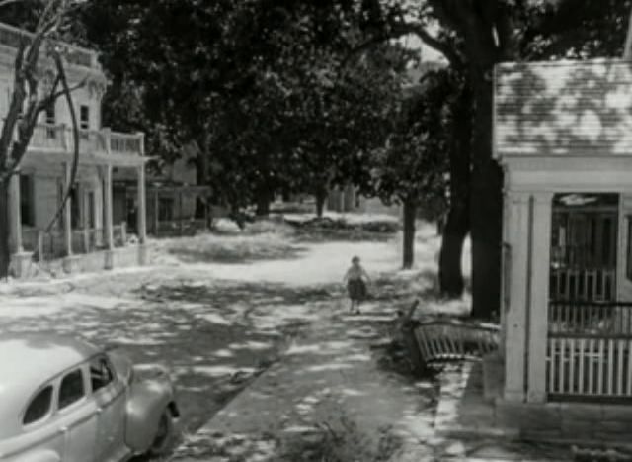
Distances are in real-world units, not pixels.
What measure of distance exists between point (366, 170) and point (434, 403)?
39.2m

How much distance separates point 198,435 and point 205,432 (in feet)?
0.42

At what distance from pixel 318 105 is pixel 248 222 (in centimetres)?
2049

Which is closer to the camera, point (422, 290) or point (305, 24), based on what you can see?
point (305, 24)

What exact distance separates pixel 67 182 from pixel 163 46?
1528cm

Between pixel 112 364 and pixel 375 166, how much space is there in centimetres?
3067

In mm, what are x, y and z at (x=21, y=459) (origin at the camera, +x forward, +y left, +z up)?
(6758, 2306, -1785)

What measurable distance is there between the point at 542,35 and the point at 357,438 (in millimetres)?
12867

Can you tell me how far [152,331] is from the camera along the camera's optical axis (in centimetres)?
1889

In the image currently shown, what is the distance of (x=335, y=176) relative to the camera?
54250 millimetres

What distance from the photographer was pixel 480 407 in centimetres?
1034

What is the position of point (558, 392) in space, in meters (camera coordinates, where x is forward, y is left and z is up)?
(9.77, -2.74, -1.82)

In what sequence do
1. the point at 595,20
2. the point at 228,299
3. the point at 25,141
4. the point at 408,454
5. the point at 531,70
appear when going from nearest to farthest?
1. the point at 408,454
2. the point at 531,70
3. the point at 25,141
4. the point at 595,20
5. the point at 228,299

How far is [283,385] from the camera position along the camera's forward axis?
12.7 m

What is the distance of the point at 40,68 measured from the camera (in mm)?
28953

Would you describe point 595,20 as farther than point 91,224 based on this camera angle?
No

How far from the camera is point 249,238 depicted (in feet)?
163

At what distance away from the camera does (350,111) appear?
1804 inches

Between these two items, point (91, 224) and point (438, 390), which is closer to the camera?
point (438, 390)

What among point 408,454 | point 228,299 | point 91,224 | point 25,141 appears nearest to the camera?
point 408,454

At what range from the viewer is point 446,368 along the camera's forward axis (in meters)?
13.0

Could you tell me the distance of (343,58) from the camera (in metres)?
21.6

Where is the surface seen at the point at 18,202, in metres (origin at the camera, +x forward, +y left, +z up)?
(27.12, 9.35, 0.90)
